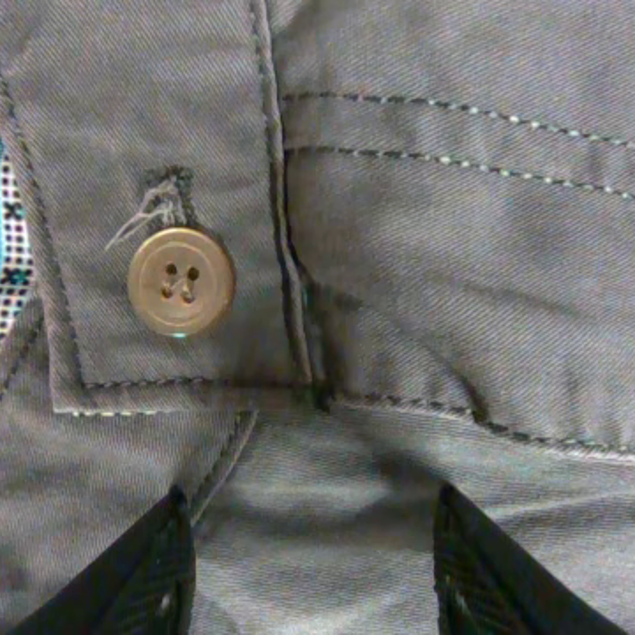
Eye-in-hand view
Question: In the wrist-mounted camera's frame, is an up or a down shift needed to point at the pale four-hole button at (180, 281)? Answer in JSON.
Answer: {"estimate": "up"}

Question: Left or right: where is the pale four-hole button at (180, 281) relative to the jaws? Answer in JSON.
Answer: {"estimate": "left"}

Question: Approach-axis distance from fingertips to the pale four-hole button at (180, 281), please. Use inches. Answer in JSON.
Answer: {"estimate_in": 0.5}

